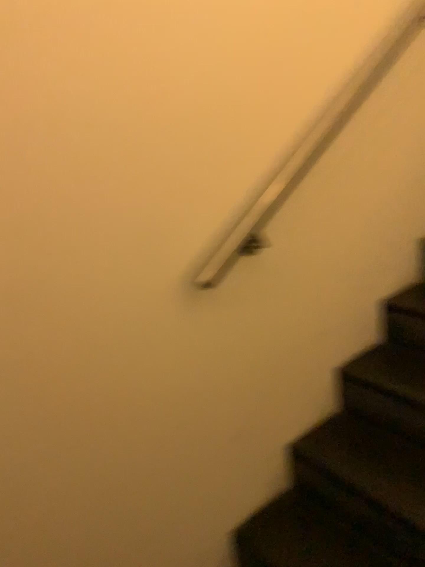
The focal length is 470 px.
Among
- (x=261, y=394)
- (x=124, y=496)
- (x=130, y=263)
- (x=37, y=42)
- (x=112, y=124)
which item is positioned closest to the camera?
(x=37, y=42)

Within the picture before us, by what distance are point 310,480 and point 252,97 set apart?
116cm

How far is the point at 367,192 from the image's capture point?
163 cm

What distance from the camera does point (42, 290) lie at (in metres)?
0.97

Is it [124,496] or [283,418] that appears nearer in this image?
[124,496]

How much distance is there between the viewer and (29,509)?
103cm

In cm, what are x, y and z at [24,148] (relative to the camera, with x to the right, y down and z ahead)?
(-36, -25, 90)

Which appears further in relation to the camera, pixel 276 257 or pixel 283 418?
pixel 283 418

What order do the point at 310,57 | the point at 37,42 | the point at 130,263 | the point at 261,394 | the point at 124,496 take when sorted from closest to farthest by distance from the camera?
the point at 37,42 → the point at 130,263 → the point at 124,496 → the point at 310,57 → the point at 261,394

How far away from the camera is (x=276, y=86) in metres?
1.27

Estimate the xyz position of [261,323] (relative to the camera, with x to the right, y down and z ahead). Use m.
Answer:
(0.15, 0.14, 1.40)

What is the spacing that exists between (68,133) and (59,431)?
0.64m

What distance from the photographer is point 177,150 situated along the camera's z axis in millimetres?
1107

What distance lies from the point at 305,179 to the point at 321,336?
0.53 metres

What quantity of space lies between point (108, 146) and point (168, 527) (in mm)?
1025

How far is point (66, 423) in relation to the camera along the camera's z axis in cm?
105

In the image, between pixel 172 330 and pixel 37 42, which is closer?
pixel 37 42

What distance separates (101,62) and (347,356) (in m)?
1.28

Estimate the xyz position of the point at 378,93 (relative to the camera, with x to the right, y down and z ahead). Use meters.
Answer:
(0.55, -0.61, 1.55)

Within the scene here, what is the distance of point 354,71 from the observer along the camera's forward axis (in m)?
1.37

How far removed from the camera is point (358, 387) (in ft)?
5.18

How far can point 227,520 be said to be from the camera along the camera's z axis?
1.47 meters

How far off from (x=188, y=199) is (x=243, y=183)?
19 cm
